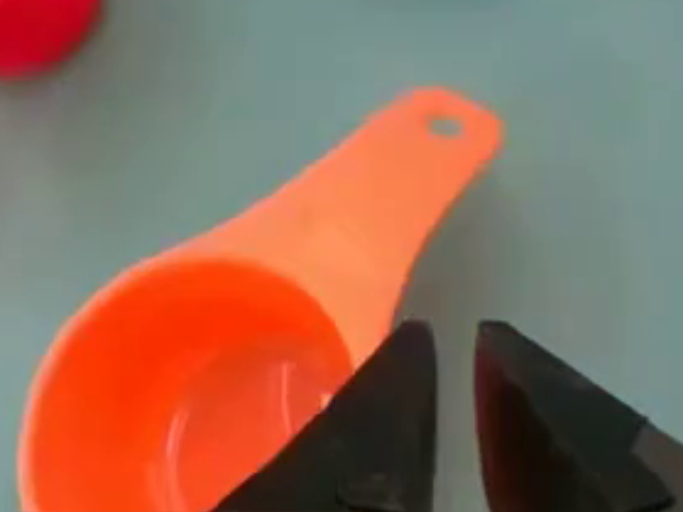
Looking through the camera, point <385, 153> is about 19.3cm away.
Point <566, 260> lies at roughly 21.0cm from the camera.
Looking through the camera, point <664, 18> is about 22.8cm away.
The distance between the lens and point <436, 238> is 22.1cm.
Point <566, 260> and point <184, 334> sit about 10.1cm from each other.
